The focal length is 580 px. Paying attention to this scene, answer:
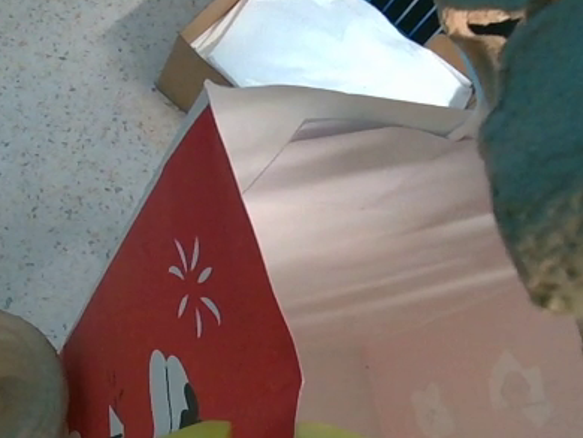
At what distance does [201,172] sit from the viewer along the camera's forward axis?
11.6 cm

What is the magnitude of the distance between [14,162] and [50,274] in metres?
0.077

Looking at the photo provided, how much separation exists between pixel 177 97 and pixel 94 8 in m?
0.097

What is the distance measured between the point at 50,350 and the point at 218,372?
0.153 m

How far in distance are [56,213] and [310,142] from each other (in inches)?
10.47

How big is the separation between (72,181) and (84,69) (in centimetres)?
9.2

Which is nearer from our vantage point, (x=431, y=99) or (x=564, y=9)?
(x=564, y=9)

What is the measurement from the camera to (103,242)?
0.359 metres

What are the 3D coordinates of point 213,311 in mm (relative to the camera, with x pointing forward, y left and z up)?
(113, 16, -18)

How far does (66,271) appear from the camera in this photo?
0.341 metres

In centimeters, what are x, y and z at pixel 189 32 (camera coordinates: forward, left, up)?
(38.7, 6.9, 12.4)

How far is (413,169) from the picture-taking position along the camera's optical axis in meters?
0.156

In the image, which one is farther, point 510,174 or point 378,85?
point 378,85

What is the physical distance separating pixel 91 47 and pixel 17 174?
120 millimetres

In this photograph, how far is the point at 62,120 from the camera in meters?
0.382

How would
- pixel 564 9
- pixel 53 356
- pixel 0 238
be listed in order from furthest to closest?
1. pixel 0 238
2. pixel 53 356
3. pixel 564 9

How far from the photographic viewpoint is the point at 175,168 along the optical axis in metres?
0.126

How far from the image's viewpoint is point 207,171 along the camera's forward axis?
0.115 metres

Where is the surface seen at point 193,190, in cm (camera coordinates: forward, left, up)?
(11.9, 2.0, 0.6)

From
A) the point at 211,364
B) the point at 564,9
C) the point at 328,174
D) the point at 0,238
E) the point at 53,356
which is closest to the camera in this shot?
the point at 564,9

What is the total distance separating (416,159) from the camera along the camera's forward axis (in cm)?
15.1

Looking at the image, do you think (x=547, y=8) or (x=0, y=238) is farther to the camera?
(x=0, y=238)

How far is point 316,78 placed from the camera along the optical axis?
458mm
